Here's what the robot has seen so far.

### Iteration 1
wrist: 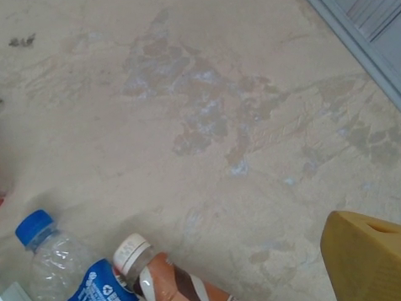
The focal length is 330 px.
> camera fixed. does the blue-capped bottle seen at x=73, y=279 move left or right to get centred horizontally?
right
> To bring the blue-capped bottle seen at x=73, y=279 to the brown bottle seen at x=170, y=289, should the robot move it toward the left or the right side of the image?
right

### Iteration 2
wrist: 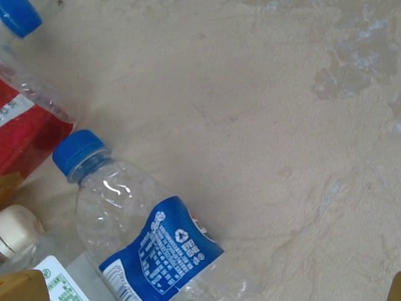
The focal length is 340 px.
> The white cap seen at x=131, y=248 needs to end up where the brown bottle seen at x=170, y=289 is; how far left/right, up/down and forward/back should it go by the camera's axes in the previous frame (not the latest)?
right: 3.0 centimetres / down: 2.2 centimetres / back: 2.1 centimetres
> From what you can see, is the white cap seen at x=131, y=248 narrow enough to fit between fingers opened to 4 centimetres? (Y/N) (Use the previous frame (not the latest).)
Y
